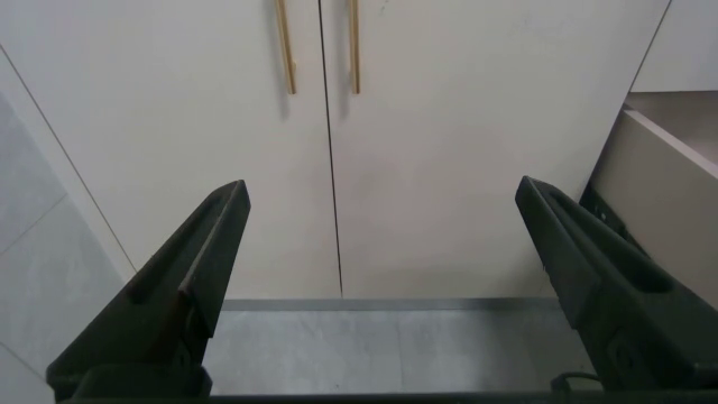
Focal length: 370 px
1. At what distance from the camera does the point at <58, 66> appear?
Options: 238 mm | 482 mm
482 mm
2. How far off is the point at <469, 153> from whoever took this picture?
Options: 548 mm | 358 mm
548 mm
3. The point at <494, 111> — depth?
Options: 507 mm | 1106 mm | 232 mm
507 mm
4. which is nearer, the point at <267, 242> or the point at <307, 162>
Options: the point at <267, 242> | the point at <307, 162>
the point at <307, 162>
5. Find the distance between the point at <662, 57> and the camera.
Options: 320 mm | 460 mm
460 mm
